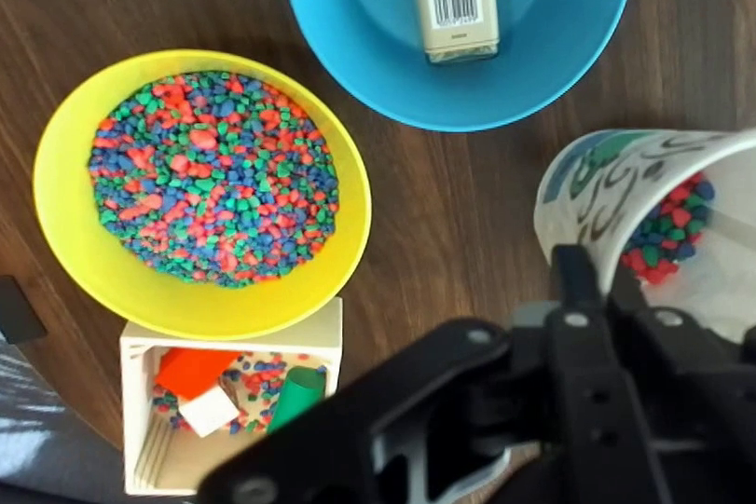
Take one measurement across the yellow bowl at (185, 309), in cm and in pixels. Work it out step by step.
Real span ≈ 17.5 cm
Opposite edges: (34, 194), (369, 194)
Apparent span = 369 - 34 = 335 px
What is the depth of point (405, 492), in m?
0.103
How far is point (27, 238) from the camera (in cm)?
43.9
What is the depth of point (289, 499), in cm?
8.4
